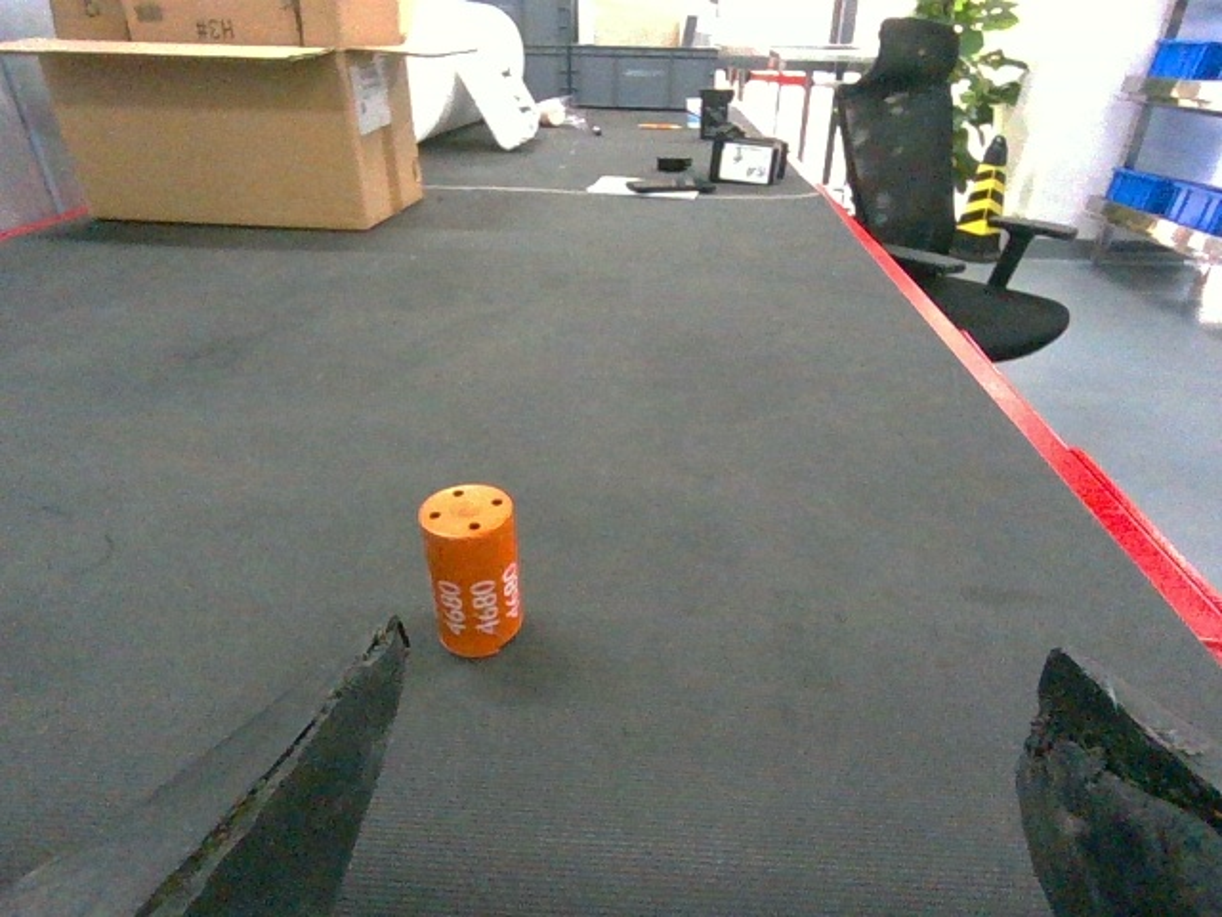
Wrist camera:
the depth at the orange cap? Measure in mm. Roughly is fine. Use a full sentence. -> From the viewpoint of this photo, the orange cap is 364 millimetres away.
would the orange cap be more than 77 millimetres across
Write 1 for yes and 0 for no. -> 0
